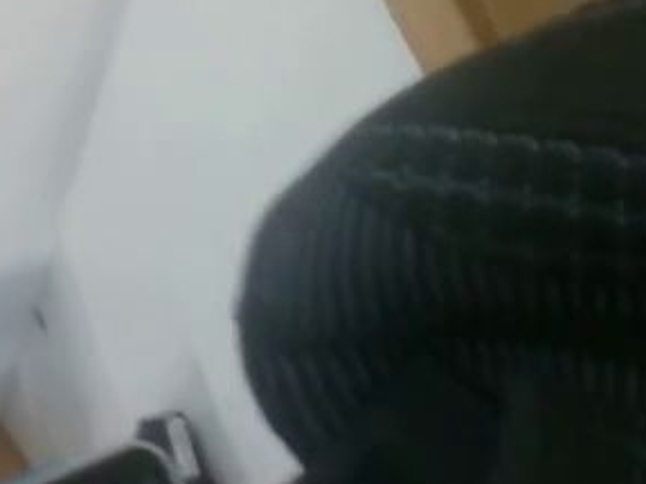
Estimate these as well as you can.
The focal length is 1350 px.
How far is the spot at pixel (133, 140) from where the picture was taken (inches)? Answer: 38.1 in
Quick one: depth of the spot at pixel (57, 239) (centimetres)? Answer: 115.2 cm
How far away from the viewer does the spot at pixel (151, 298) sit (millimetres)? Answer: 997 mm
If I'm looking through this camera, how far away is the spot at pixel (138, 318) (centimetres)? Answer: 103.1 cm
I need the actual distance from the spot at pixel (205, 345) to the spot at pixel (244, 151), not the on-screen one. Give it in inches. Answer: 6.6 in
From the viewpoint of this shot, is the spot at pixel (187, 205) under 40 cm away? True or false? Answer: False
